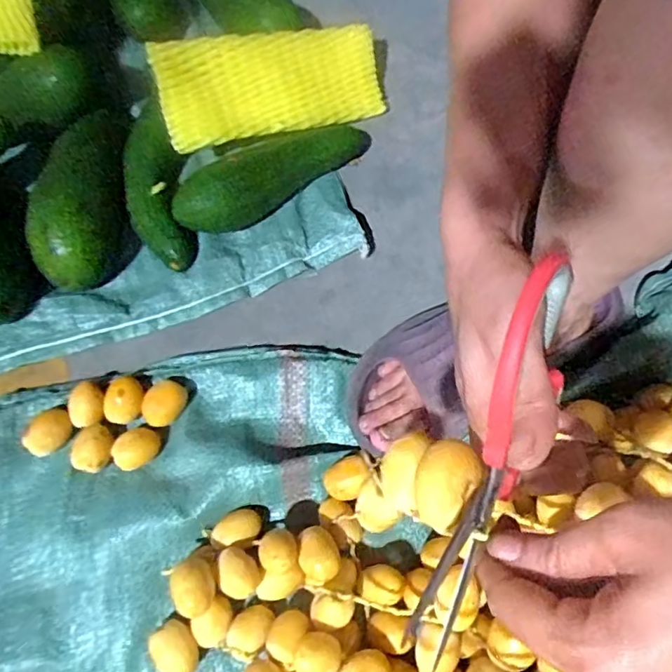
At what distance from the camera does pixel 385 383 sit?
475mm

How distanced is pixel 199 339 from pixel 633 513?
0.399 metres

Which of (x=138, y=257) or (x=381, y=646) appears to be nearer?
(x=381, y=646)

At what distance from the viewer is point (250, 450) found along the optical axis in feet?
1.496

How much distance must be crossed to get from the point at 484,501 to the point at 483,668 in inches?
7.14

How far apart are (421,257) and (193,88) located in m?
0.264

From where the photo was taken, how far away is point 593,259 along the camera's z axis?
34.8 cm

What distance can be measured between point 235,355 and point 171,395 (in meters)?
0.066

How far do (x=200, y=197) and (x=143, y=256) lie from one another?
0.085 m

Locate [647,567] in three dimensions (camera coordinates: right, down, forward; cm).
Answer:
(10.0, 7.4, 17.8)

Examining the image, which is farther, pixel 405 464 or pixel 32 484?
pixel 32 484

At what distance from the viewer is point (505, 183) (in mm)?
281

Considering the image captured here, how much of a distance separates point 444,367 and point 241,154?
27.0 centimetres

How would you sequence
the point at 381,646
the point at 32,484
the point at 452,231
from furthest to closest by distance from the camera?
the point at 32,484
the point at 381,646
the point at 452,231

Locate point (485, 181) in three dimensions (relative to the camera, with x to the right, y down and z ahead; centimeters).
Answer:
(7.5, -7.8, 28.0)

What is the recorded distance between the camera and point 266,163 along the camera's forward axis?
1.687 feet

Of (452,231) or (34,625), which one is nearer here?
(452,231)

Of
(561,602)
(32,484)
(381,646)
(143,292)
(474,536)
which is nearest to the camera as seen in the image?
(561,602)

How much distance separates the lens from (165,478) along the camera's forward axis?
0.458 metres

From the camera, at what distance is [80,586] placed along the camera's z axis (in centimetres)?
42.1

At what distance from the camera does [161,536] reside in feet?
1.431

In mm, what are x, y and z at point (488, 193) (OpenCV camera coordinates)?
(77, -71, 279)

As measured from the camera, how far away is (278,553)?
40.0 centimetres
